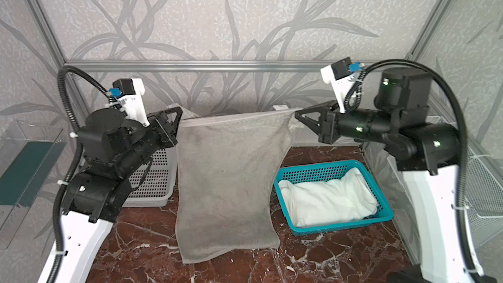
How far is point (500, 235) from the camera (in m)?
0.66
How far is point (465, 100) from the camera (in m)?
0.78
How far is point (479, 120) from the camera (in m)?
0.74
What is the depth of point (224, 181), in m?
0.90
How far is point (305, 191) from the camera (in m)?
1.04
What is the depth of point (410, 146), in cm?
40.8
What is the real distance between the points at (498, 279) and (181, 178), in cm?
84.7
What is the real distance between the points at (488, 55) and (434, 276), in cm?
64.7
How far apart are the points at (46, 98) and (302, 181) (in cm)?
95.2
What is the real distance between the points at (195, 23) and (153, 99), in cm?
34.6
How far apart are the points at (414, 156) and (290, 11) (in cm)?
65.6
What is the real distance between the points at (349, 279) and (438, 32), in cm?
82.3
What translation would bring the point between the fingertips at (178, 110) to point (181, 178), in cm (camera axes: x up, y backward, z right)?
-15.4, -19.4, -2.1
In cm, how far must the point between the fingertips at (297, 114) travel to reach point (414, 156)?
24.9
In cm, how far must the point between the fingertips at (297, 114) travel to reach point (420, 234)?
31.7
